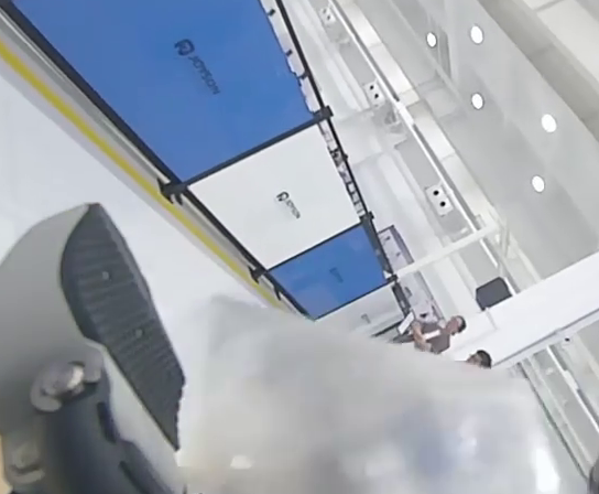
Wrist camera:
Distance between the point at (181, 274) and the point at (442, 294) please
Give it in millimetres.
~4078 mm
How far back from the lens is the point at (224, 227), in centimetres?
~379.0 cm
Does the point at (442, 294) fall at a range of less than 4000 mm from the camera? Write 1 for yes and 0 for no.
0
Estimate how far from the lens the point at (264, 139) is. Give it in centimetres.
~324.5 cm
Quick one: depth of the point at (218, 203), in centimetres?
~356.0 cm
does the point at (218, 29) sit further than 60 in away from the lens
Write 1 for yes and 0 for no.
1
